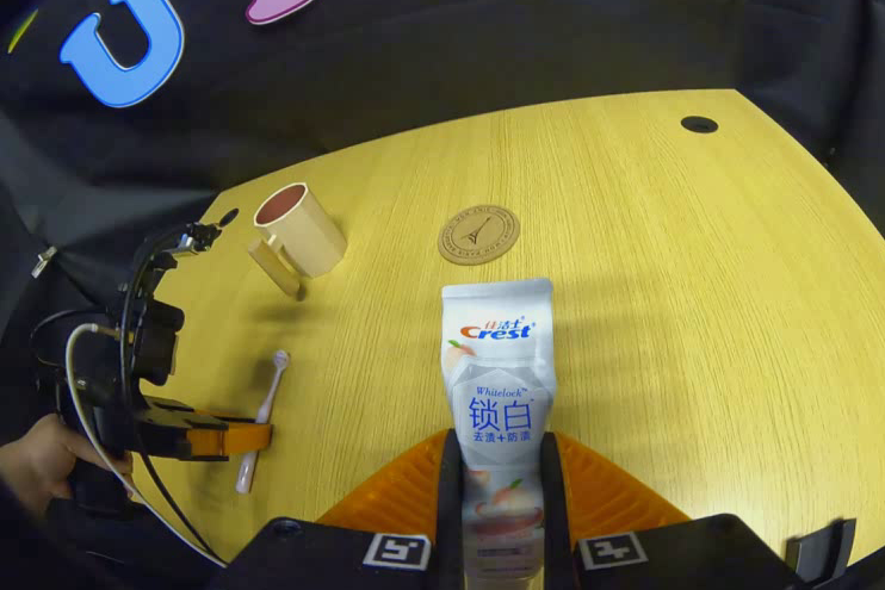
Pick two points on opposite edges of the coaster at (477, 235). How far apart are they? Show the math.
Physical size ≈ 9.3 cm
Opposite edges: (439, 235), (518, 235)
Size in pixels = 518 − 439 = 79 px
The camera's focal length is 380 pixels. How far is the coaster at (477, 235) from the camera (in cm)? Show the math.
Depth = focal length × physical size / size in pixels = 380 × 9.3 / 79 = 44.7 cm
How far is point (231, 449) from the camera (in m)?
0.24
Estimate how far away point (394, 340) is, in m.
0.36
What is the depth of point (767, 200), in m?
0.35
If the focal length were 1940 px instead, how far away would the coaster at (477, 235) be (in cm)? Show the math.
Depth = focal length × physical size / size in pixels = 1940 × 9.3 / 79 = 228.4 cm
